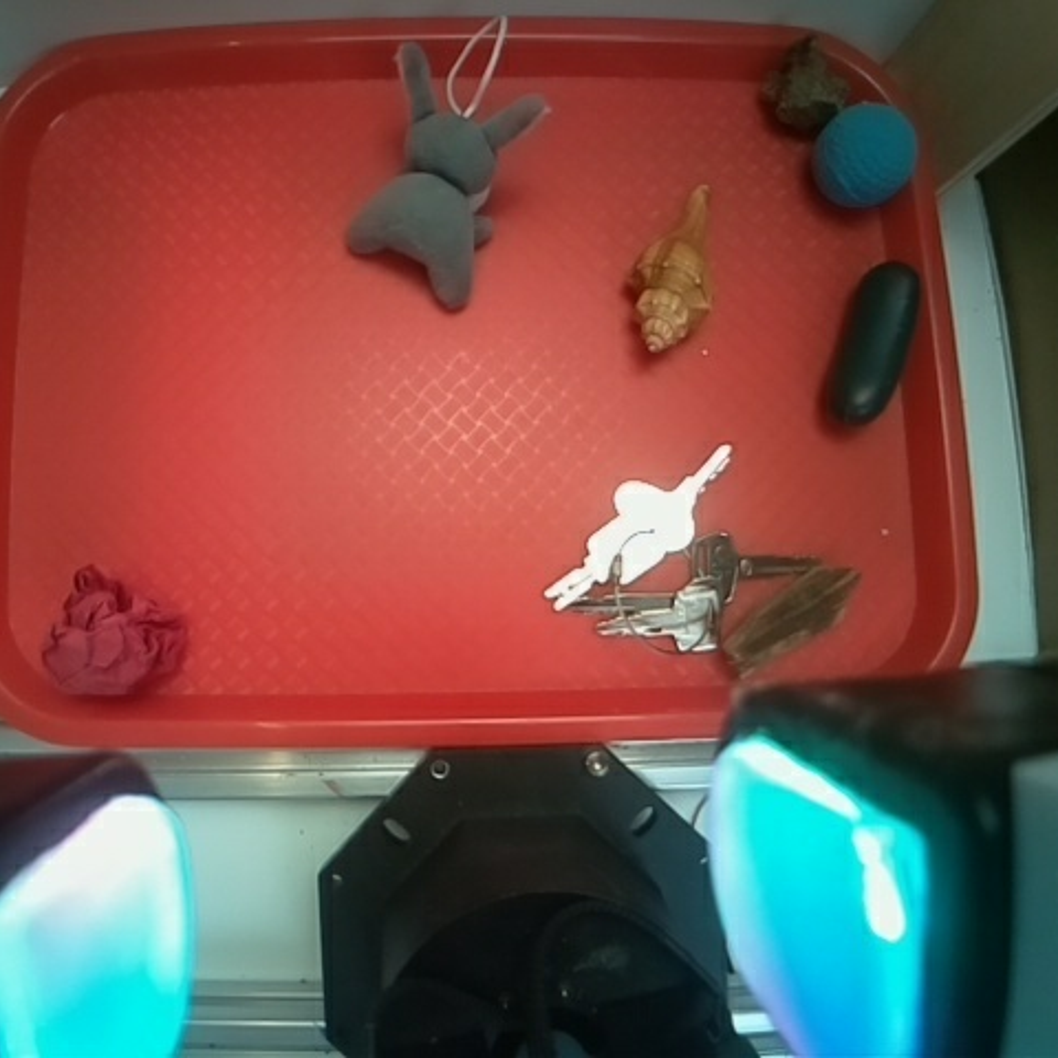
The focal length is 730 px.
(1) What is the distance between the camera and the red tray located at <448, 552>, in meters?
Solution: about 0.300 meters
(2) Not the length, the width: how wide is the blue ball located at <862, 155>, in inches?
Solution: about 1.7 inches
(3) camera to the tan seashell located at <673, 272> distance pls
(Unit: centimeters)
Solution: about 28.2 centimeters
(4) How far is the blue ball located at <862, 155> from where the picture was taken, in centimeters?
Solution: about 29.1 centimeters
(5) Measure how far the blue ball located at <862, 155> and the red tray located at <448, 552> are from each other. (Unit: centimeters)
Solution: about 24.1 centimeters
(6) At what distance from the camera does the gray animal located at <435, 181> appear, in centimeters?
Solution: about 28.1 centimeters
